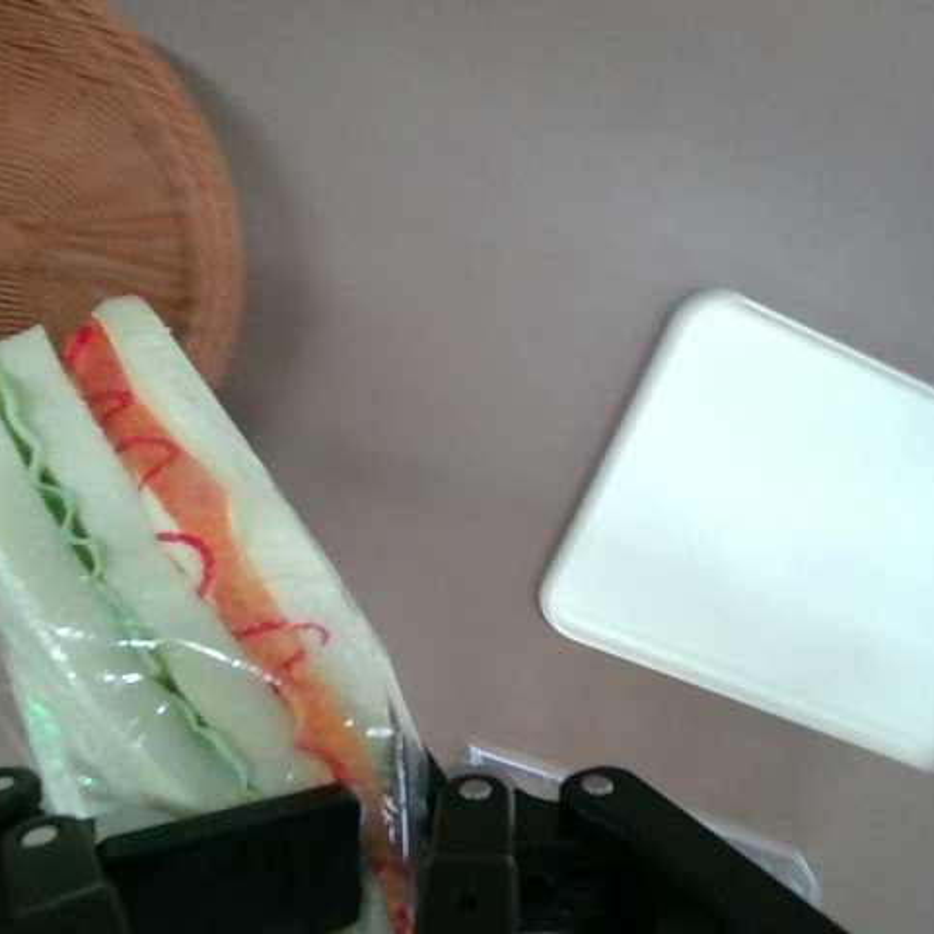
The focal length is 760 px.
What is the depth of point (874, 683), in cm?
58.9
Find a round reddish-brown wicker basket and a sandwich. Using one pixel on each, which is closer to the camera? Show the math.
Round reddish-brown wicker basket: pixel (41, 166), depth ≈ 44.2 cm
Sandwich: pixel (197, 666), depth ≈ 12.7 cm
Depths: 12.7 < 44.2
Closer: sandwich
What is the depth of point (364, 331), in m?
0.49
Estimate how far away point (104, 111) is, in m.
0.43
